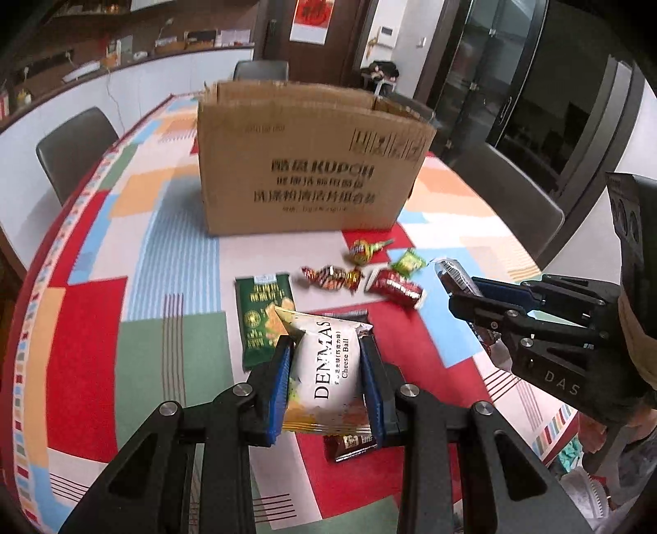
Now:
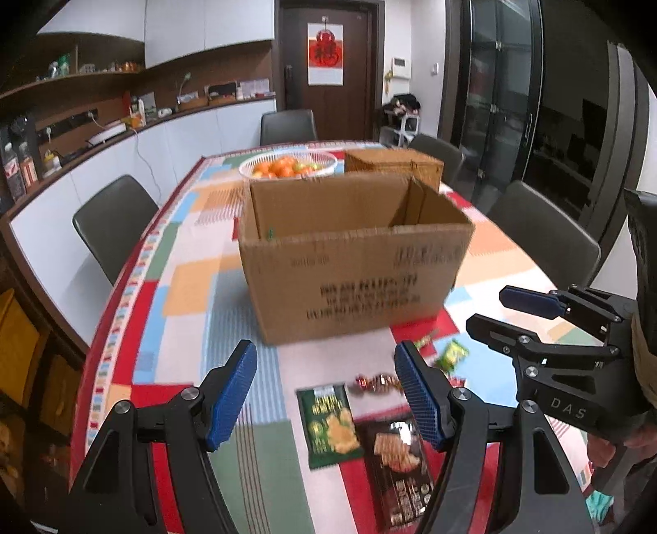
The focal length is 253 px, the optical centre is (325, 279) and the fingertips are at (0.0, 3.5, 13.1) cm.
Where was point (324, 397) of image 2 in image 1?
[265, 285]
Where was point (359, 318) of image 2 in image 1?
[309, 209]
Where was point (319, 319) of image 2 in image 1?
[267, 203]
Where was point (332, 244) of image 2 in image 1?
[290, 111]
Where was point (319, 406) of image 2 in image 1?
[258, 294]
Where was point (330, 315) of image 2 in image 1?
[279, 199]
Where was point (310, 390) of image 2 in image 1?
[250, 278]
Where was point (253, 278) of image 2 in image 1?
[207, 141]
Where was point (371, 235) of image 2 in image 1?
[330, 109]
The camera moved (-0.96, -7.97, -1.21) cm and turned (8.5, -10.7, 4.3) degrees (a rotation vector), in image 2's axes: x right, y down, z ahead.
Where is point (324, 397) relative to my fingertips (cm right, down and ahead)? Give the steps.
In image 1: (265, 285)
Lens distortion: too large to triangulate
Estimated depth: about 24.0 cm
Right of the camera: about -0.1 cm
Down from the camera: about 12.2 cm
From the fingertips = (right, down, depth) - fingertips = (-0.1, 12.2, 24.0) - (0.0, 3.5, 13.1) = (-0.1, 8.7, 10.9) cm
Between the fingers? no
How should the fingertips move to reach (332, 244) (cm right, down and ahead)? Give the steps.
In image 1: (290, 111)
Lens distortion: too large to triangulate
Estimated depth: about 20.5 cm
Right of the camera = (x - centre x) * depth / focal length = (332 - 325) * 20.5 / 253 = 0.6 cm
Down from the camera = (y - centre y) * depth / focal length = (244 - 279) * 20.5 / 253 = -2.8 cm
From the fingertips = (right, down, depth) - fingertips = (0.6, -2.8, 20.5) - (0.0, 3.5, 13.1) = (0.6, -6.3, 7.4) cm
Between the fingers? no
